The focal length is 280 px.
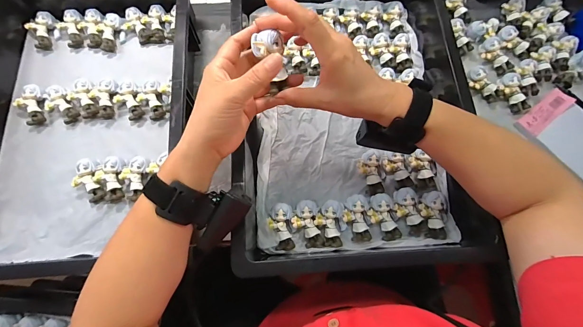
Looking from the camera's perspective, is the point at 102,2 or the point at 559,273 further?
the point at 102,2

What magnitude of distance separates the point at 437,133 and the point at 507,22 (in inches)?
12.74

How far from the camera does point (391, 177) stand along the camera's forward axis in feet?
1.342

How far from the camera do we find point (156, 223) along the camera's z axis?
247 mm

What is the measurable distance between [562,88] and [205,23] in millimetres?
559

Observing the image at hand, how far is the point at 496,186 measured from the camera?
283mm

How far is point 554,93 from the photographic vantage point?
0.408 m

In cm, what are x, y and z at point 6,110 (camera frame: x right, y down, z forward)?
(-41.6, -7.8, 41.5)

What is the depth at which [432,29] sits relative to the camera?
0.455 meters

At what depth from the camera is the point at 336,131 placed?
0.433 m

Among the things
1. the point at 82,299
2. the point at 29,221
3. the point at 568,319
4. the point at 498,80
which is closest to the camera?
the point at 568,319

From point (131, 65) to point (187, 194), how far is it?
0.312 m

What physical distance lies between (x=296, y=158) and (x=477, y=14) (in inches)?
15.48

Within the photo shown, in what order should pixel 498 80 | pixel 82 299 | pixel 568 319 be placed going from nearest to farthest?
pixel 568 319, pixel 82 299, pixel 498 80

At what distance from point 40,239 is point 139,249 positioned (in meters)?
0.244

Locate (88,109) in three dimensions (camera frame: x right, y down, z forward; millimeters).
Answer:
(-298, -79, 418)

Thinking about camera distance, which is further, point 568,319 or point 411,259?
point 411,259

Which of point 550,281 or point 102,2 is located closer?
point 550,281

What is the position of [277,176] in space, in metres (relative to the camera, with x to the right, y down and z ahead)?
(-0.020, 0.018, 0.411)

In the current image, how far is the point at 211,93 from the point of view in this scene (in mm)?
253

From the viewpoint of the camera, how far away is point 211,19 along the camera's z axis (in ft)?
1.602

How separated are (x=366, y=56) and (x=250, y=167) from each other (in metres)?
0.254

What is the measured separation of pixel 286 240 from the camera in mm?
372
